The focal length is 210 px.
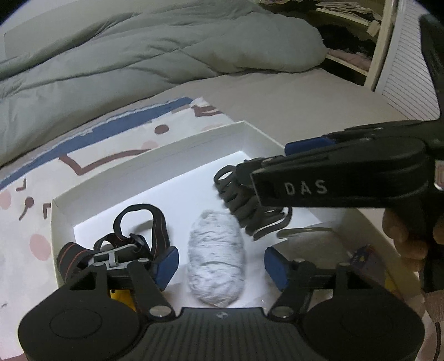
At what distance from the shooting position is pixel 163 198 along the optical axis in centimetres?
23.7

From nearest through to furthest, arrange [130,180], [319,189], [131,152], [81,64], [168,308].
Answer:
[168,308]
[319,189]
[130,180]
[131,152]
[81,64]

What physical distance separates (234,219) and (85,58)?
540 millimetres

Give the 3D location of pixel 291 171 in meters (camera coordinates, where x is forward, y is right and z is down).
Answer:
(0.090, 0.032, -0.015)

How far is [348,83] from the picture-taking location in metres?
0.701

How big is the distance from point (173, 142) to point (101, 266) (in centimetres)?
18.0

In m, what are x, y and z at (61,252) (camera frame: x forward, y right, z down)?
(0.126, -0.129, 0.040)

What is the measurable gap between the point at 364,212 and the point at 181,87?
516 millimetres

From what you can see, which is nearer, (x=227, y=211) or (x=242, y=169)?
(x=242, y=169)

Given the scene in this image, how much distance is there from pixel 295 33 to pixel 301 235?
938 millimetres

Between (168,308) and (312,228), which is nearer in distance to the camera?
(168,308)

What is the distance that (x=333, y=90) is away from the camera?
61.7 cm

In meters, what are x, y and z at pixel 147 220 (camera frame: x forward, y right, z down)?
(0.216, -0.082, 0.019)

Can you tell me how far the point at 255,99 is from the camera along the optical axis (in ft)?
1.541

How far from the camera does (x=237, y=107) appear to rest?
0.426m

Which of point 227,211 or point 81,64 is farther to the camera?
point 81,64

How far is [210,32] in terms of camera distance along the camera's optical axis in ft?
1.620

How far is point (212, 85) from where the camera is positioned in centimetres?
51.4

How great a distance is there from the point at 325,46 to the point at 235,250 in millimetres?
1224

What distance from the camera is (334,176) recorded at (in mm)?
76

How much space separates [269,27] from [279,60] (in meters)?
0.196

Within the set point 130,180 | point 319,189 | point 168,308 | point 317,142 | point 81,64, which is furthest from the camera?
point 81,64

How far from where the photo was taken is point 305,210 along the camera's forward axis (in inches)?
9.41
